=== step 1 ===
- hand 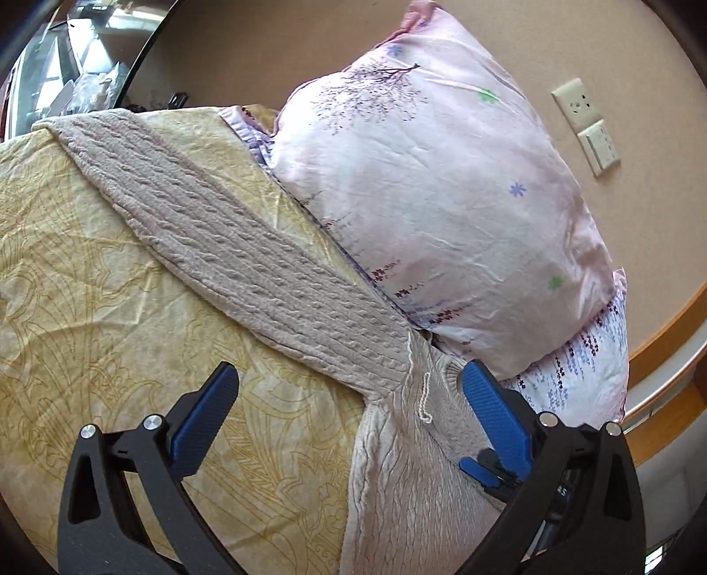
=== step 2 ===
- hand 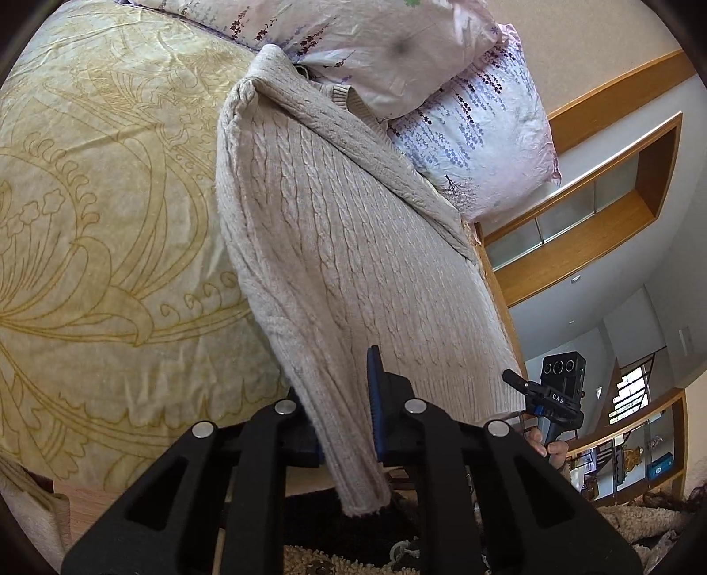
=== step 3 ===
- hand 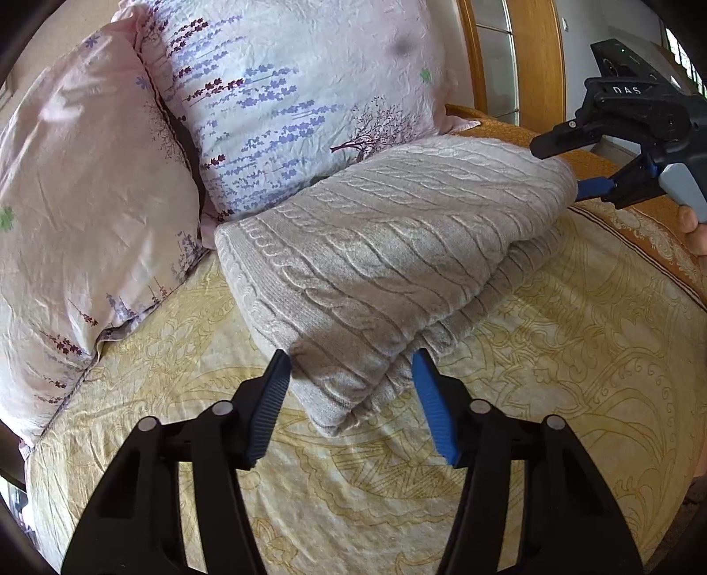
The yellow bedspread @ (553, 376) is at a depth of 116 millimetres.
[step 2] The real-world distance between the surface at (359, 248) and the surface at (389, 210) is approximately 106 millimetres.
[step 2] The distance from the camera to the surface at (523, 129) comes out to 436 millimetres.
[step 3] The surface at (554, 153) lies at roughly 128 millimetres from the camera.
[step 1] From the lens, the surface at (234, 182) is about 238 millimetres away.
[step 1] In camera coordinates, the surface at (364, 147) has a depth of 256 millimetres.
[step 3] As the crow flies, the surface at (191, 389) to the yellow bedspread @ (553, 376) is 240 millimetres.
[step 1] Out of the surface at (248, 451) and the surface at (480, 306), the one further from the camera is the surface at (480, 306).
